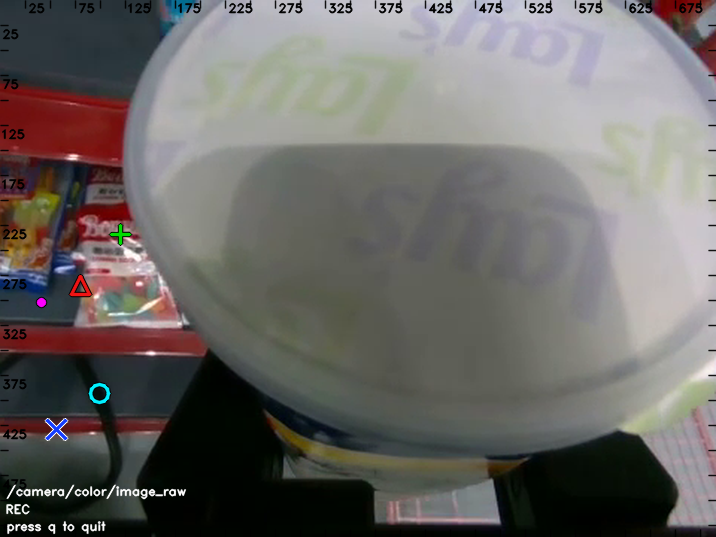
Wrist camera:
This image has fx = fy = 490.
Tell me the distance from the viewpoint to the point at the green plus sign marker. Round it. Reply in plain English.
Along the camera's viewing axis, the point at the green plus sign marker is 25 inches out.
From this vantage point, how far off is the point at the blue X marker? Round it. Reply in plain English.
The picture puts the point at the blue X marker at a depth of 35 inches.
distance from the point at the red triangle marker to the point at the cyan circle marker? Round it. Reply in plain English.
distance from the point at the red triangle marker to the point at the cyan circle marker is roughly 16 inches
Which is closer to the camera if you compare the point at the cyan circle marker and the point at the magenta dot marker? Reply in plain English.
The point at the cyan circle marker and the point at the magenta dot marker differ in depth, and the closer of them is the point at the magenta dot marker.
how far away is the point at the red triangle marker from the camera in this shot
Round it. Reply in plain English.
The range from the camera to the point at the red triangle marker is 24 inches.
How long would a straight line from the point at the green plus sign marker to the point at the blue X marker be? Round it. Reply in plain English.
The real-world distance between the point at the green plus sign marker and the point at the blue X marker is approximately 20 inches.
